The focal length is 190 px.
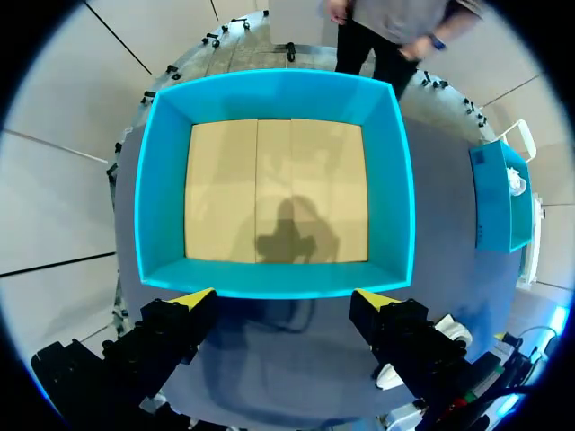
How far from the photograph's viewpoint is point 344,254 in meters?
0.339

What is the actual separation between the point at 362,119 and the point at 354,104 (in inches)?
2.18

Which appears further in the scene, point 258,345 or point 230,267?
point 258,345

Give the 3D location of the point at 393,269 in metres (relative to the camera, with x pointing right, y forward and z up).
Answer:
(0.160, 0.245, -0.074)

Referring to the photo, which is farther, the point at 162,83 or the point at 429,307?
the point at 162,83

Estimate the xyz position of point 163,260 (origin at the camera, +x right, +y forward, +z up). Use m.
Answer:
(-0.199, 0.258, -0.066)

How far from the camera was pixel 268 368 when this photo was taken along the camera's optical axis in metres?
0.343

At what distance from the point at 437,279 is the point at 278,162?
0.471m

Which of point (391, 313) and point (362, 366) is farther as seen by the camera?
point (362, 366)

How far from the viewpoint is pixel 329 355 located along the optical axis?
344 millimetres

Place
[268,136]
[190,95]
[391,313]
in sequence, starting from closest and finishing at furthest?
[391,313] < [190,95] < [268,136]

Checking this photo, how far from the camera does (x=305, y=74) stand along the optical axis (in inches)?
8.23

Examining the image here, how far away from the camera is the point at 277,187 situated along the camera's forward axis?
338 mm

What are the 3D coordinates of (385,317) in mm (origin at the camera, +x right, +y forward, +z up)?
(44, 68, -43)

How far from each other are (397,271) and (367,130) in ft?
0.849

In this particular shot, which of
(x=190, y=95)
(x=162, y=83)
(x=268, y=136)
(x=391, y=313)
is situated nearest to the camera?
(x=391, y=313)

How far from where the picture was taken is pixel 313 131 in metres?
0.337

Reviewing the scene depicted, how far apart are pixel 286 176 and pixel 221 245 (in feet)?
0.571

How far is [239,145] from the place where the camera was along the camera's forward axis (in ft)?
1.101

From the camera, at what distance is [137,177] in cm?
20.2

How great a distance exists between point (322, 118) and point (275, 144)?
0.350 ft

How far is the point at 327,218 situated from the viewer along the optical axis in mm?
339

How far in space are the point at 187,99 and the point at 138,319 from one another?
20.85 inches
